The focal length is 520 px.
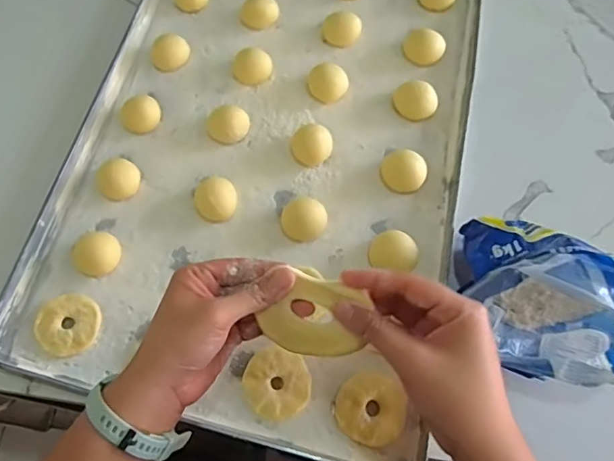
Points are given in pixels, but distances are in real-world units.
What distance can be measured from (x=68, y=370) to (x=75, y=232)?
0.140 m

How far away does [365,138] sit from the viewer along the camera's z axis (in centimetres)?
58.5

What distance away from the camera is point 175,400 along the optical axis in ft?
1.106

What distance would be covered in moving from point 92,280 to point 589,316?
1.546 ft

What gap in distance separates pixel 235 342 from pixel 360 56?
1.309ft

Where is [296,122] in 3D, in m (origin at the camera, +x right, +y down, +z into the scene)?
(-0.014, -0.124, 0.591)

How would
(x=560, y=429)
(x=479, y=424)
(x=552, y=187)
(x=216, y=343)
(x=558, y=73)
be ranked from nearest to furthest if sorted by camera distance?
(x=479, y=424) → (x=216, y=343) → (x=560, y=429) → (x=552, y=187) → (x=558, y=73)

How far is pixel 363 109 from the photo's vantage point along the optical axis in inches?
23.62

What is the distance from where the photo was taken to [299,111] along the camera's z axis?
23.56 inches

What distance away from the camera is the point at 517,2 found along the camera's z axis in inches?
26.09

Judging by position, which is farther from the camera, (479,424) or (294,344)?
(294,344)

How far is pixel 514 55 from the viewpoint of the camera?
25.16 inches

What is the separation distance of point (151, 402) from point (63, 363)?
0.641ft

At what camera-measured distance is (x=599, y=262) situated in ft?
1.401

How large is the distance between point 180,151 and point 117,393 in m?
0.308

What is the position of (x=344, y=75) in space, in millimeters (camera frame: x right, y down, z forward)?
(41, -178, 598)

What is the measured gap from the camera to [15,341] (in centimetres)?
48.1

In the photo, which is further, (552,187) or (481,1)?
(481,1)

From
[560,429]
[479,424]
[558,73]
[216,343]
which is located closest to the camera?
[479,424]

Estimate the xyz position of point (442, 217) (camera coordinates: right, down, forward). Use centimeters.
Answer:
(13.6, -1.3, 55.3)

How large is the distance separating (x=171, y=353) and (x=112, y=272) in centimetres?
21.2

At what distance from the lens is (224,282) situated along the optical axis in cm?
36.5

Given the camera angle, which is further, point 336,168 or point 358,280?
point 336,168
